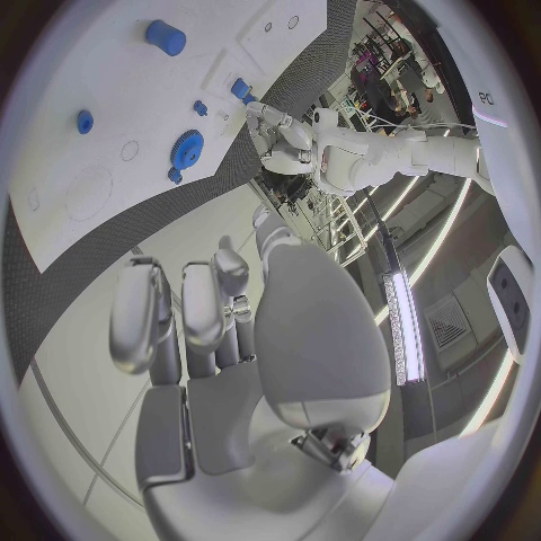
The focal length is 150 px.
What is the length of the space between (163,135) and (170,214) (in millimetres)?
203

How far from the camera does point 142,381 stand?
628mm

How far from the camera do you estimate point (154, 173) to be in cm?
18.0

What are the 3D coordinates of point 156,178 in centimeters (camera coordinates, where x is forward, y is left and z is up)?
(19.1, 17.5, 11.8)

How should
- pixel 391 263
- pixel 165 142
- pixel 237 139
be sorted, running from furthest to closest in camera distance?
pixel 391 263
pixel 237 139
pixel 165 142

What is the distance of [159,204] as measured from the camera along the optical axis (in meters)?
0.250

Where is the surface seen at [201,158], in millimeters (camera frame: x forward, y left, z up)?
(260, 128, 181)

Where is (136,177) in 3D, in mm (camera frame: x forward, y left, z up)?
(153, 179, 104)

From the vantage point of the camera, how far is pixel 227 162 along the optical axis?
0.374m

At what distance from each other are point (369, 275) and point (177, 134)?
8.725ft

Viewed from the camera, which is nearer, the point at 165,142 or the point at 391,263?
the point at 165,142

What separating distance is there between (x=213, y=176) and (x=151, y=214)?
192 millimetres

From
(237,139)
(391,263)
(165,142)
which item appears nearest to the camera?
(165,142)

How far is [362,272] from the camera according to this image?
7.261 feet

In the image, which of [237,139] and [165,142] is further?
[237,139]

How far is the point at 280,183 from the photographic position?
1789 millimetres

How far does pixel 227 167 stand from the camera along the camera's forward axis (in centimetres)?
40.1

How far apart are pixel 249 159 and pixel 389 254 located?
659 millimetres

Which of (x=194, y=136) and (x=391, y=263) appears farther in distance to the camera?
(x=391, y=263)

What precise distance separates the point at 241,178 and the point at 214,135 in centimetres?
38.5

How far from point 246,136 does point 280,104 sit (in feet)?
0.402

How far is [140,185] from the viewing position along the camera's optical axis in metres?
0.169

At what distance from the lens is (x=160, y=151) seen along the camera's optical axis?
0.160m
